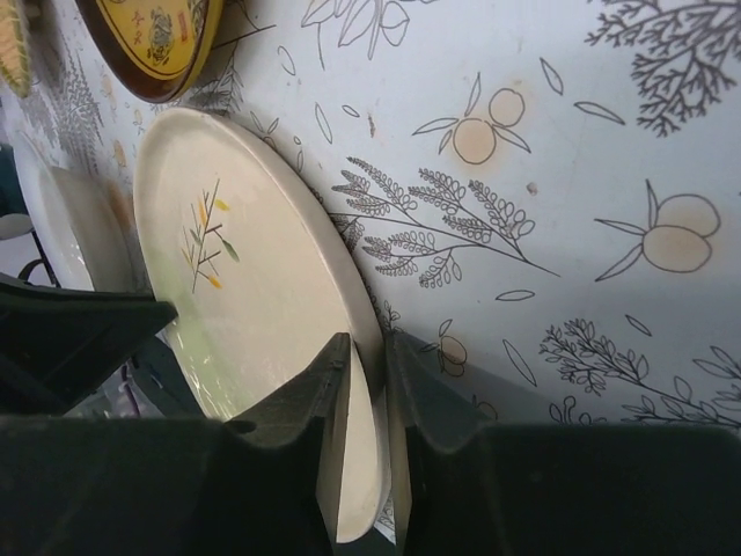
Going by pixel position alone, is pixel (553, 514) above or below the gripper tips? below
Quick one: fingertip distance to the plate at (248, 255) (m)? 0.081 metres
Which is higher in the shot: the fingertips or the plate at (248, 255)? the plate at (248, 255)
